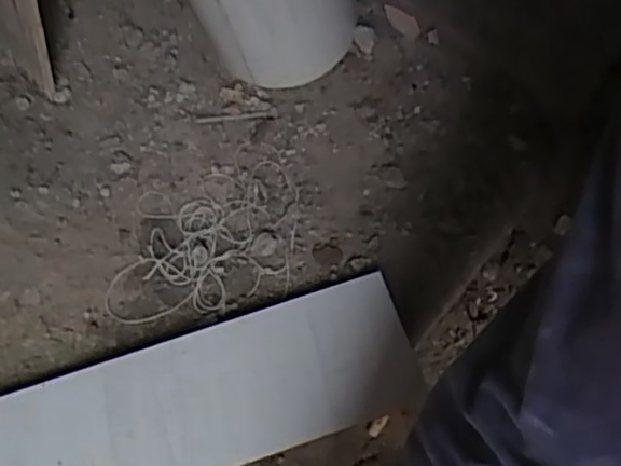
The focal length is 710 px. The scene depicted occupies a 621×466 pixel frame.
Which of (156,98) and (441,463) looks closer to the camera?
(441,463)

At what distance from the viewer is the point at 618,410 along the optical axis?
0.272 m

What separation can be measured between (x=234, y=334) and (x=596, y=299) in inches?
11.98

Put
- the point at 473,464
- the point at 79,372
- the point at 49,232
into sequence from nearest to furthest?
the point at 473,464 → the point at 79,372 → the point at 49,232

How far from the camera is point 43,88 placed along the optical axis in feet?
2.154

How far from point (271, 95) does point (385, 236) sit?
0.175m

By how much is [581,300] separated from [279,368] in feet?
0.896

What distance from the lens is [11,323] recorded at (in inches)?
22.08

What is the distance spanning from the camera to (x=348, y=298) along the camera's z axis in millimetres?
531

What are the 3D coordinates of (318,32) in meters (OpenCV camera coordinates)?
(0.007, -0.170, 0.590)

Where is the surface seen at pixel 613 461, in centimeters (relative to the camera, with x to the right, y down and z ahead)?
(12.1, 9.1, 28.8)

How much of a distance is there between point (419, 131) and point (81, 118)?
1.006ft

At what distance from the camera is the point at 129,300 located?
1.826 feet

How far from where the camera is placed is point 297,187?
583 mm

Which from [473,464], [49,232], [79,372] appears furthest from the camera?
[49,232]

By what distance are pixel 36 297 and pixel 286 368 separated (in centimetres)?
21.2

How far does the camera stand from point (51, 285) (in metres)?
0.572

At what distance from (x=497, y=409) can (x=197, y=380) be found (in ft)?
0.824

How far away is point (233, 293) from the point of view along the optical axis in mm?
552

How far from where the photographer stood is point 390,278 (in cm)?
53.8

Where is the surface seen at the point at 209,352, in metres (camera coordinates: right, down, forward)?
(-0.072, 0.085, 0.517)

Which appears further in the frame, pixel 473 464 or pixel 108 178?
pixel 108 178

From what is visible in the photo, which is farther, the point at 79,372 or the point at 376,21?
the point at 376,21
